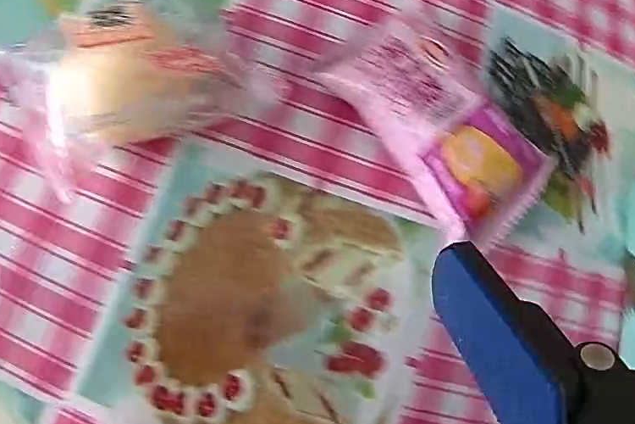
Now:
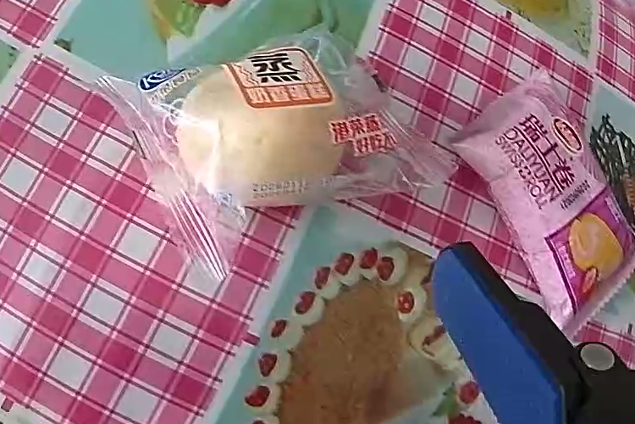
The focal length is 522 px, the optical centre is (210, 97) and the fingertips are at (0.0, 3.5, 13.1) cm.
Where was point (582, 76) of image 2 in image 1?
[475, 3]
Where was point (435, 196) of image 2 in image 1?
[302, 126]
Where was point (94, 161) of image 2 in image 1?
out of view
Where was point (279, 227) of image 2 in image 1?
[152, 165]
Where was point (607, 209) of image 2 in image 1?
[490, 122]
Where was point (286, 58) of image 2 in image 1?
[120, 8]
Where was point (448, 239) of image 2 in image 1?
[324, 168]
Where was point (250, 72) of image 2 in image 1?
[82, 22]
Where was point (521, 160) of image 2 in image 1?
[382, 81]
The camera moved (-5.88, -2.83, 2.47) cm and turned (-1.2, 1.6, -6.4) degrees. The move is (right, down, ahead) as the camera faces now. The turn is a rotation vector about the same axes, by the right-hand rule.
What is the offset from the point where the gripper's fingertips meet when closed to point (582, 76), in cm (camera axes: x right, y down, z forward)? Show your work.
Same point in image 1: (475, 3)
Lens distortion: too large to triangulate
Estimated depth ≈ 22.4 cm
Right of the camera ≈ 19.6 cm
Down from the camera ≈ -1.1 cm
Offset = (right, down, depth) - fingertips = (19.6, -1.1, 22.4) - (0.0, 3.5, 13.1) = (19.6, -4.6, 9.3) cm
Between the fingers? no
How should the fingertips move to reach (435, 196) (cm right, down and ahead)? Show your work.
Same point in image 1: (302, 126)
Lens distortion: too large to triangulate
Estimated depth ≈ 20.0 cm
Right of the camera ≈ 9.4 cm
Down from the camera ≈ 4.1 cm
Offset = (right, down, depth) - fingertips = (9.4, 4.1, 20.0) - (0.0, 3.5, 13.1) = (9.4, 0.6, 6.9) cm
Between the fingers? no
